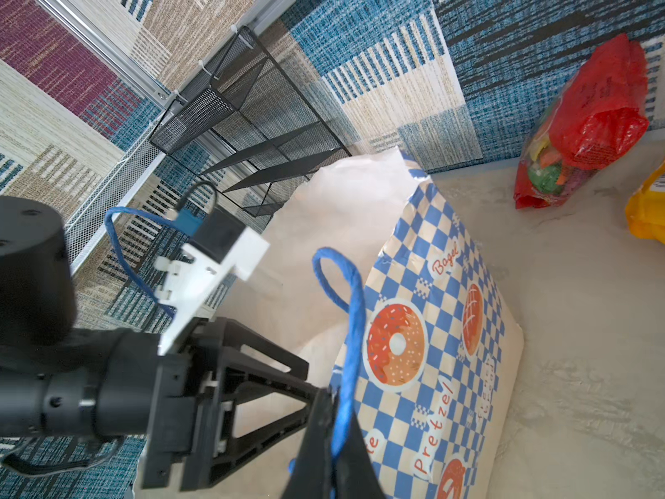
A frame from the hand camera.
Operator: Give me the range from the camera to point column 450, row 24. Measure in inches. Round it. Spell it out.
Robot: Fifteen inches
Operator: Give me the range from the camera to point column 150, row 180. Measure in inches. Round it. Spell it out.
Robot: Twenty-eight inches
Operator: Give me the range from the camera to point column 585, row 314. Measure in inches. Round it. Spell it out.
Robot: Twelve inches
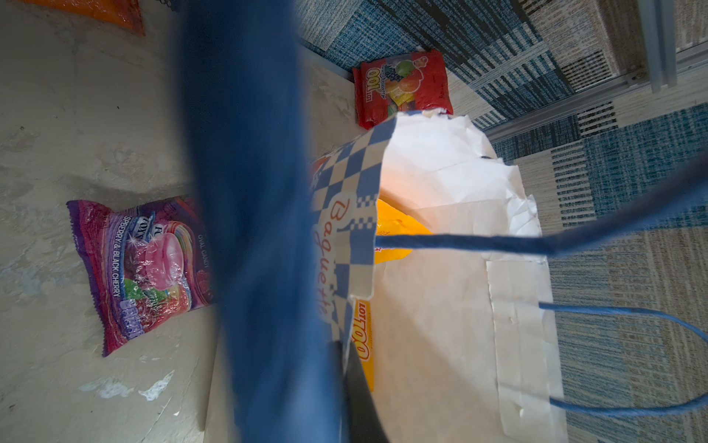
Operator: Give me the range from the camera to point column 475, row 21. Measure in inches. Round it. Spell it out.
Robot: Seventeen inches
Operator: Give me the range from the camera to point column 70, row 309. Measure in inches. Round it. Spell it out.
Robot: Nine inches
Operator: Give me the range from the camera to point column 129, row 70. Measure in inches. Round it. Spell it out.
Robot: Eleven inches
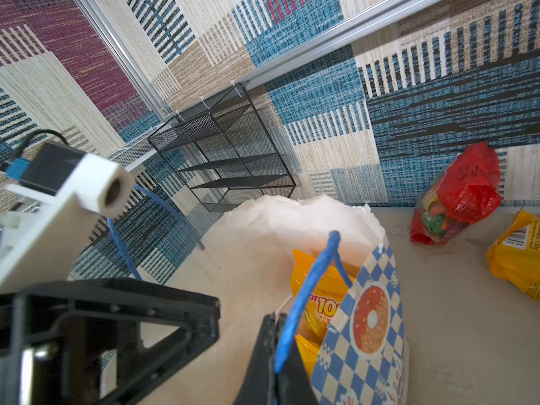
Operator: Give me the range from the camera to point column 191, row 351. Measure in inches. Round it. Spell it out.
Robot: Four inches
Operator: Give me the range from the camera to point column 522, row 285. Measure in inches. Round it. Spell it out.
Robot: Twelve inches
Operator: Give me the range from the camera to point column 407, row 195. Measure in inches. Round it. Spell it out.
Robot: Twenty-one inches
